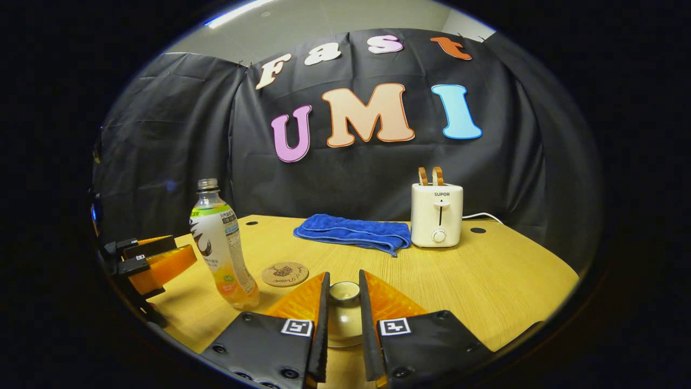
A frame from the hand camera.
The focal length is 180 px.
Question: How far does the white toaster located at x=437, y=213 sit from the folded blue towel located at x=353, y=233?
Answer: 22.4 centimetres

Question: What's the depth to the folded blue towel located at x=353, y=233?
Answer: 45.7 centimetres

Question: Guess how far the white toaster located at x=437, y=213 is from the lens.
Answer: 35.7 centimetres

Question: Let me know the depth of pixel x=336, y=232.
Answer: 47.5 centimetres

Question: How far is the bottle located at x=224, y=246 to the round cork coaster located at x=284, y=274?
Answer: 17.3 centimetres

